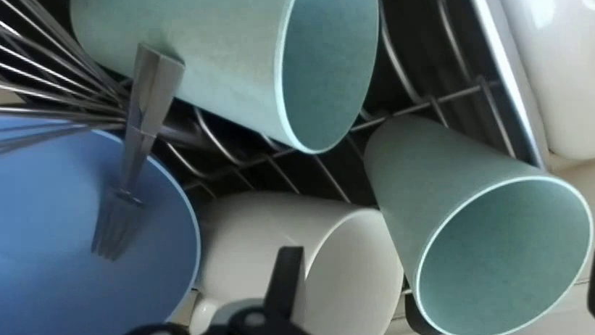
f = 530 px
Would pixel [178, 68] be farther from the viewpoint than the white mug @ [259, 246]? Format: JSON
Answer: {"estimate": false}
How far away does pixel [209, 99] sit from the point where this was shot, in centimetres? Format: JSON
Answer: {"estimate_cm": 23.1}
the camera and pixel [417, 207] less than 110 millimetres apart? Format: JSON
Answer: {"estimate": false}
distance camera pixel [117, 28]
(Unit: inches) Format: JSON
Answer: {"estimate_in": 9.5}
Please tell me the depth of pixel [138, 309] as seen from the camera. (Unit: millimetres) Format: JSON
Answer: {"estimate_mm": 328}
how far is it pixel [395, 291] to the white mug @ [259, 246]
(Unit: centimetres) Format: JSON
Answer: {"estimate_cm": 10.0}
